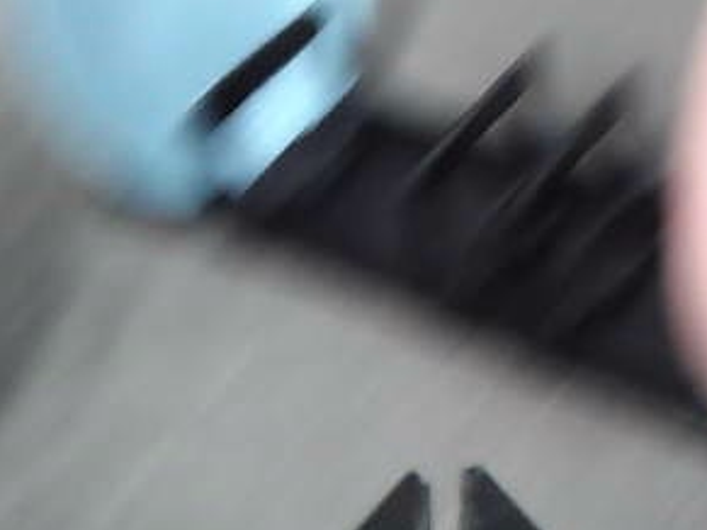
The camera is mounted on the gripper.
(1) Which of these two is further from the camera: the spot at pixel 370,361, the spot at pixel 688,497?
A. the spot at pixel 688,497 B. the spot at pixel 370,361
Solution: B
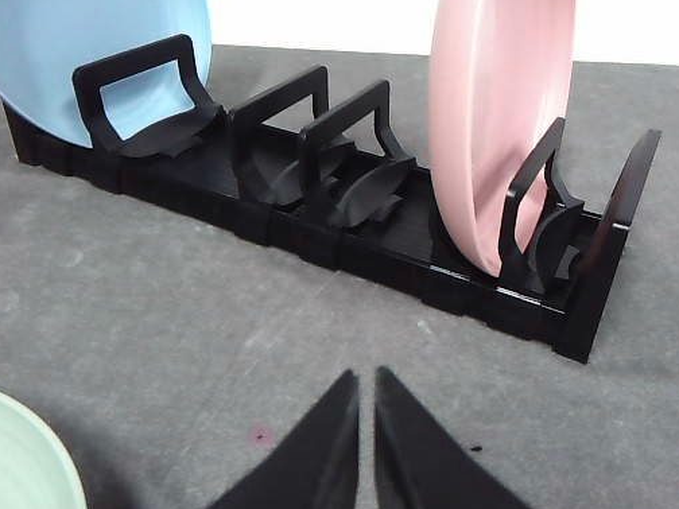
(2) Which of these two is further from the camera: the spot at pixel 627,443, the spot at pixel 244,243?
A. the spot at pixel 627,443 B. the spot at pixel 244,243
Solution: B
